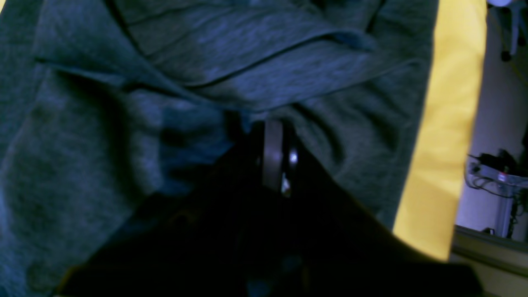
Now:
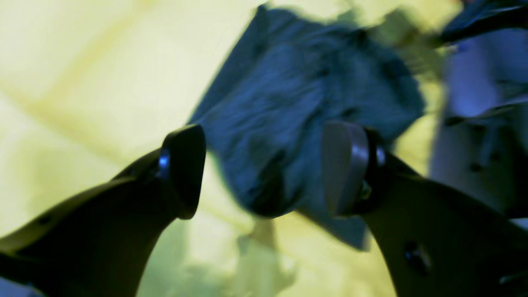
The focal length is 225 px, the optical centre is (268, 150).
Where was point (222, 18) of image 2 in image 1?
out of view
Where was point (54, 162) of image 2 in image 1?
out of view
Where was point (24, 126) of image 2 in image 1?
out of view
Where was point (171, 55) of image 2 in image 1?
out of view
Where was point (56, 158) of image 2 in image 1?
out of view
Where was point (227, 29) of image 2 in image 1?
out of view
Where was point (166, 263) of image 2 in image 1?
out of view
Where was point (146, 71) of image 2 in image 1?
out of view
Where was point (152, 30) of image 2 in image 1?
out of view
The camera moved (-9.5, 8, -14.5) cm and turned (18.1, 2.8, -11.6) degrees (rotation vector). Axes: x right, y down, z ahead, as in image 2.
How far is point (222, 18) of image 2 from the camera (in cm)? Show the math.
Match in image 1: out of view, so can't triangulate
Estimated depth ≈ 21.6 cm
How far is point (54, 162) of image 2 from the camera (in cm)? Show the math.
Match in image 1: out of view, so can't triangulate
Estimated depth ≈ 14.3 cm
